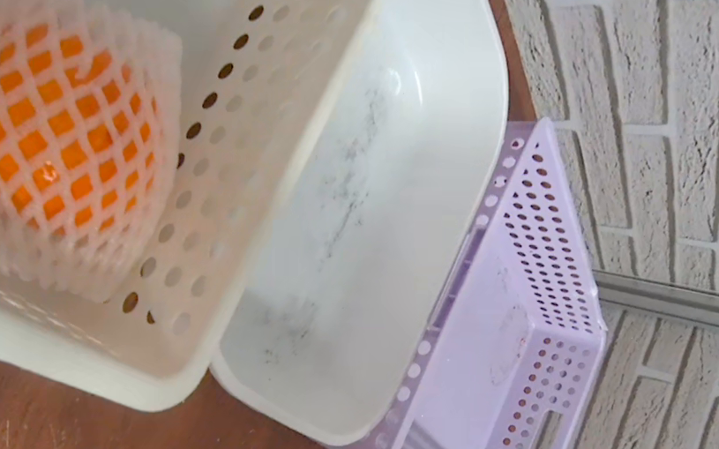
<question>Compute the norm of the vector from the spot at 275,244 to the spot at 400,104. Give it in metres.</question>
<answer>About 0.134 m.</answer>
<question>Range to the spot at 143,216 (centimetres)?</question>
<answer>About 22.4 cm.</answer>
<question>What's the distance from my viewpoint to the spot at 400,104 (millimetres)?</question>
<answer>About 413 mm.</answer>
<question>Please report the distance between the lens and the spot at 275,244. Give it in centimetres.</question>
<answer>About 33.9 cm.</answer>
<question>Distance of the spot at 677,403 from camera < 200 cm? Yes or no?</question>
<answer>Yes.</answer>
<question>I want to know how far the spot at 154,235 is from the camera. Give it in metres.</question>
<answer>About 0.248 m.</answer>
